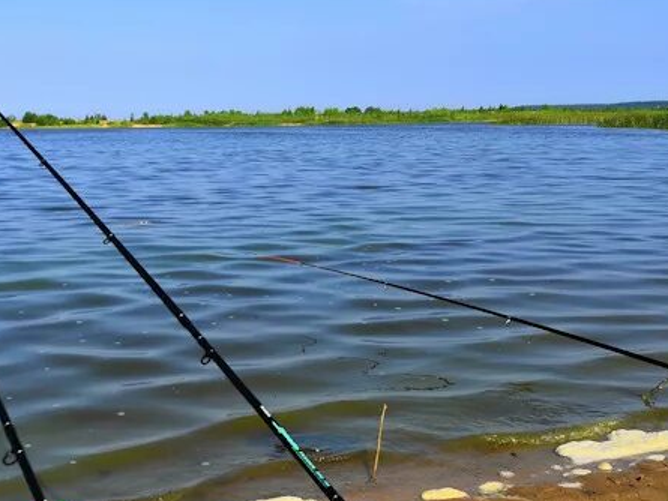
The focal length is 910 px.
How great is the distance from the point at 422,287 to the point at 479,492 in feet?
20.5

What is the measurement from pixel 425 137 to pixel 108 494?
189 feet

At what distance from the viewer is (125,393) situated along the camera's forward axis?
25.7ft

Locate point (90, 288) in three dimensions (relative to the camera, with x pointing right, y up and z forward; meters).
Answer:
(-3.27, -0.51, 11.93)

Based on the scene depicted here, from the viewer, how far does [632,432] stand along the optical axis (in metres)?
7.22

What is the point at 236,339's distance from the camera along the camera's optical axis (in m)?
9.47

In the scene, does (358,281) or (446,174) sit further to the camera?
(446,174)

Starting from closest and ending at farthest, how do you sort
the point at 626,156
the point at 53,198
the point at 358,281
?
the point at 358,281, the point at 53,198, the point at 626,156

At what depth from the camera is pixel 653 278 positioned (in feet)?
42.8

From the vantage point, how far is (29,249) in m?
14.9

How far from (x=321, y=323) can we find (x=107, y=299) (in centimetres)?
295

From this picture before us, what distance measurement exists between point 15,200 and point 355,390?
56.4 feet

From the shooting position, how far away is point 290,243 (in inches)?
627

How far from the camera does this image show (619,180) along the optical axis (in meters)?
28.7

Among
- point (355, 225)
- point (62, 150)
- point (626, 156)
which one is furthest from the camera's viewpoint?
point (62, 150)

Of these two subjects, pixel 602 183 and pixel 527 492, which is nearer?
pixel 527 492

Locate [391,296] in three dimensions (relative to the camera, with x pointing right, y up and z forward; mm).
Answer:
(709, -592, 11773)

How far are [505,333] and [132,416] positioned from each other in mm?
4465

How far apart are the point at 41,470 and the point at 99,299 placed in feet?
17.4

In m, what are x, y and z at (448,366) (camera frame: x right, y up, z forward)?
(1.07, -1.12, 8.82)

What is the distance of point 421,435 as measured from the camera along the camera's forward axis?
702cm

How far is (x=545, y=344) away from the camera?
9761 mm

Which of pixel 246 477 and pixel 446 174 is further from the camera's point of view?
pixel 446 174
